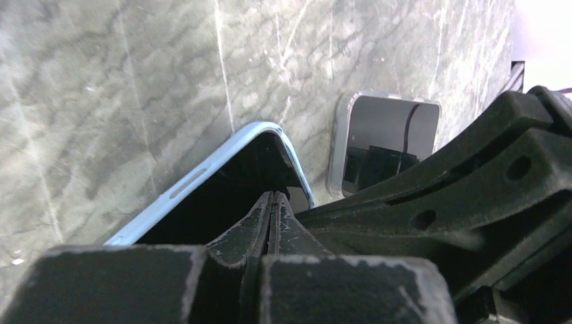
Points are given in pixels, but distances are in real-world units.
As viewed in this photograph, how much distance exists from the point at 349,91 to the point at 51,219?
16.8 centimetres

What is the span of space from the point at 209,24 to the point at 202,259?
11.7 centimetres

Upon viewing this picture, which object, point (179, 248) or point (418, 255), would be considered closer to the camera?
point (179, 248)

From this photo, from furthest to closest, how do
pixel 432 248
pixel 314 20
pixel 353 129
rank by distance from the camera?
pixel 353 129
pixel 314 20
pixel 432 248

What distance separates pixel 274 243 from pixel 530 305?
87 millimetres

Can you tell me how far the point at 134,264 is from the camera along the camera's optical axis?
3.3 cm

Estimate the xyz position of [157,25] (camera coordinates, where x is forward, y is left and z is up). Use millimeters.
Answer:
(112, 49, 53)

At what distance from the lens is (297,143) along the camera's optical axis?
17.5 cm

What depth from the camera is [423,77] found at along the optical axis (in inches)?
10.34

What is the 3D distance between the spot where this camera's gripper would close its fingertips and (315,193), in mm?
54

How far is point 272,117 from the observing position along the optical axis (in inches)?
6.22

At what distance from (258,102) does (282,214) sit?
0.07 metres

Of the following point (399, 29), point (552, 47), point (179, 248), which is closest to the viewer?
point (179, 248)

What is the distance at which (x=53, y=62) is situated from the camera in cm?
9.4

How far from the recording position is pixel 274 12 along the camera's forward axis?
145mm

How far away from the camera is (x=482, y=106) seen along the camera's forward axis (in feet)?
1.29

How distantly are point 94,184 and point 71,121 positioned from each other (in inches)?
0.96

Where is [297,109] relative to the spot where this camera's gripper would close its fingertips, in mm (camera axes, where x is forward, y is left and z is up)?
(19, -13, 49)

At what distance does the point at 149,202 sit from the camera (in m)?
0.12

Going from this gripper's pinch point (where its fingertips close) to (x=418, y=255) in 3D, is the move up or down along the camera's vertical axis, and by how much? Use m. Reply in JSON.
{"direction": "down", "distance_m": 0.020}

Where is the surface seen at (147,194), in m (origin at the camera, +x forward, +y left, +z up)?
(0.123, 0.058, -0.013)

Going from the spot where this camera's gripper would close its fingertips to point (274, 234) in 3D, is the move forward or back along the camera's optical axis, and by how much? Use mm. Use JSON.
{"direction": "back", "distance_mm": 60}

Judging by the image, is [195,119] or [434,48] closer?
[195,119]

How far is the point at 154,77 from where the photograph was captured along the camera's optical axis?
0.12 meters

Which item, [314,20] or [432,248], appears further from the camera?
[314,20]

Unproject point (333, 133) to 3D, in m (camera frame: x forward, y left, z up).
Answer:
(0.191, -0.032, 0.020)

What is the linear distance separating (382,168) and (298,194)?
6.7 centimetres
